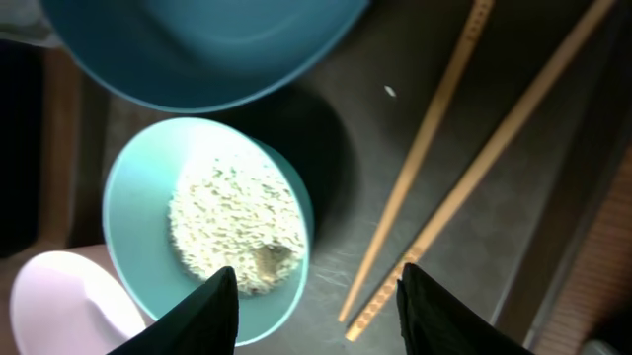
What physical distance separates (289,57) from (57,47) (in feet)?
0.599

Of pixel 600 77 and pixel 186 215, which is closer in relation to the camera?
pixel 600 77

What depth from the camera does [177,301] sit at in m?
0.188

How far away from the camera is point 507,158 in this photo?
156mm

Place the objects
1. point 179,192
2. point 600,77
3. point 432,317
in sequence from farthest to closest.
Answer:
point 179,192
point 600,77
point 432,317

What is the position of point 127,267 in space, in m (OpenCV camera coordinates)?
(-0.106, 0.053, 0.182)

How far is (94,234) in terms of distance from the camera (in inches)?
9.63

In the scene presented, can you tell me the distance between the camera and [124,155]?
16.2 centimetres

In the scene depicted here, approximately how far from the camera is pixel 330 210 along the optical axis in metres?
0.188

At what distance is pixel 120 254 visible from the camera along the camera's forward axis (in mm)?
181

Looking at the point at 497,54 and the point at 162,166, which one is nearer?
the point at 497,54

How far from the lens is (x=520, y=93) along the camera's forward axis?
5.90 inches

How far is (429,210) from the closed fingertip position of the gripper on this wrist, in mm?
99

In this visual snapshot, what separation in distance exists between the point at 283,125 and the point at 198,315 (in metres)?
0.137

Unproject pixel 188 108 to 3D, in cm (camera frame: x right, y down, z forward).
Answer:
(-6.1, -3.3, 15.7)

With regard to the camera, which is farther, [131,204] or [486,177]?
[131,204]

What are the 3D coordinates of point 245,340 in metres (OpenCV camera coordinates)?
(-0.034, 0.083, 0.161)

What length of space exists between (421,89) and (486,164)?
4.9cm

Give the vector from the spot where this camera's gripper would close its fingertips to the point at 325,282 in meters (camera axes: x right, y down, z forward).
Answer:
(0.008, 0.030, 0.101)

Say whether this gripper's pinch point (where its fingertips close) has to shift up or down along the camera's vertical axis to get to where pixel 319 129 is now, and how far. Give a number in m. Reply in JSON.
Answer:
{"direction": "up", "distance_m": 0.061}

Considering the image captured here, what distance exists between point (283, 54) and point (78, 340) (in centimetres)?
26.0

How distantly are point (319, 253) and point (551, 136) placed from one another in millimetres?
134

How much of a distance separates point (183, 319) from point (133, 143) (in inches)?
4.90

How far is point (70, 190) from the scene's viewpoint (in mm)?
248

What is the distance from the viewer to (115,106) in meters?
0.222

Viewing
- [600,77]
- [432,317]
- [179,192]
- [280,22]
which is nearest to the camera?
[432,317]

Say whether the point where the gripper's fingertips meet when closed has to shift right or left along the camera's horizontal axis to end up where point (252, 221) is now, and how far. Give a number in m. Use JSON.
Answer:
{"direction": "left", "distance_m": 0.036}
